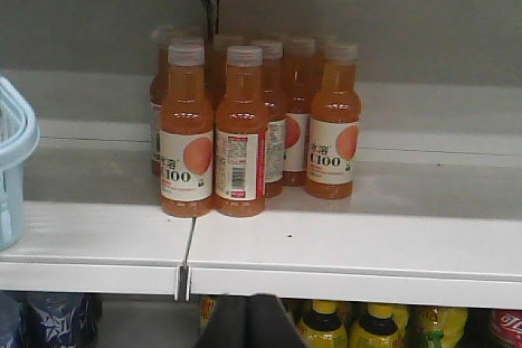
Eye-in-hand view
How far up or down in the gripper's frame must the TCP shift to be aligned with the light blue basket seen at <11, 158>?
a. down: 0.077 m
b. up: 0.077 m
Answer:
a
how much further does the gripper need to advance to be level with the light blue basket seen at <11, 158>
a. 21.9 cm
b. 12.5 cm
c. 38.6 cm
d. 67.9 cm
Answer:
c
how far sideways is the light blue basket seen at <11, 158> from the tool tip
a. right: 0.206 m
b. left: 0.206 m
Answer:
b
